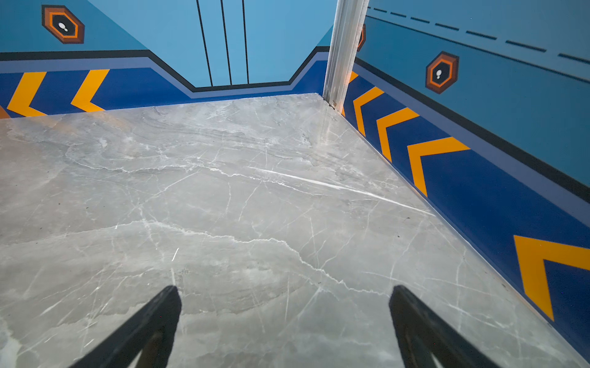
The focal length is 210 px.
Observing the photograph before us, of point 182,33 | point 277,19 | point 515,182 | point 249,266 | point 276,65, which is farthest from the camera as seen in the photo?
point 276,65

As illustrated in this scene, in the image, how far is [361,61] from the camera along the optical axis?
40.9 centimetres

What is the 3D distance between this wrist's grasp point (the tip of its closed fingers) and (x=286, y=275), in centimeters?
9.2

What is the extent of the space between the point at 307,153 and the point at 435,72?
0.661 feet

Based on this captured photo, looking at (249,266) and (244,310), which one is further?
(249,266)

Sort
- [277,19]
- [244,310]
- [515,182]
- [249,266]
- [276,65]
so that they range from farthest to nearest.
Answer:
[276,65]
[277,19]
[515,182]
[249,266]
[244,310]

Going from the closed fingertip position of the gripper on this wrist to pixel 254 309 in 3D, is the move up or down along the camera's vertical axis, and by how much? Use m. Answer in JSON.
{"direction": "down", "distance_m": 0.046}

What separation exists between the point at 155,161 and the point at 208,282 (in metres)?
0.178

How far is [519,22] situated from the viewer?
20.0 cm

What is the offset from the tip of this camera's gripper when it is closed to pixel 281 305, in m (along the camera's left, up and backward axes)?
(0.004, -0.045, -0.070)

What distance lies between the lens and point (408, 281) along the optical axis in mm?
184

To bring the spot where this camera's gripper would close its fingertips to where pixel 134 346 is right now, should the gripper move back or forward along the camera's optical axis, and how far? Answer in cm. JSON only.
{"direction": "back", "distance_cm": 2.9}

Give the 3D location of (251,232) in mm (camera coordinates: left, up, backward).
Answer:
(37, -51, -208)

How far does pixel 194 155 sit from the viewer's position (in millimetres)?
286

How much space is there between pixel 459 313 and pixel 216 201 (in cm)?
24.3

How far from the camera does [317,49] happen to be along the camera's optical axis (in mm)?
436

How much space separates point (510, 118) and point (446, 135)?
6.6cm

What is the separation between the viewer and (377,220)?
0.752 ft

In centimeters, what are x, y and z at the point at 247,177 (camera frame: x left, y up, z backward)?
(5.2, 0.1, -26.2)

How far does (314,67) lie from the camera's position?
18.03 inches

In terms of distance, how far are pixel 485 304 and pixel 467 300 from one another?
0.015 meters

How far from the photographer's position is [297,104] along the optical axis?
0.416 meters

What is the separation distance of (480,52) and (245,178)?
0.988 feet

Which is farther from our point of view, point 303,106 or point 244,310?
point 303,106

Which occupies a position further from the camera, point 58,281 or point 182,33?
point 182,33

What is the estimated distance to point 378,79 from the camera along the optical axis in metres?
0.377

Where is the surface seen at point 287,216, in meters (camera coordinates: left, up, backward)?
(0.001, -0.040, -0.224)
